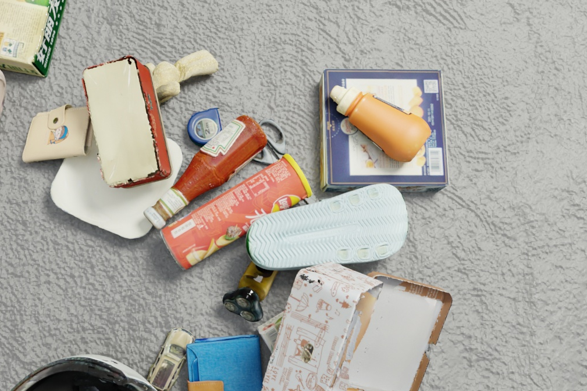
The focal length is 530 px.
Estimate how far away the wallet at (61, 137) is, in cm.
78.3
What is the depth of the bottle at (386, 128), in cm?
75.0
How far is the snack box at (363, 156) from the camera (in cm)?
80.1
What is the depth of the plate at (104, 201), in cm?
79.1
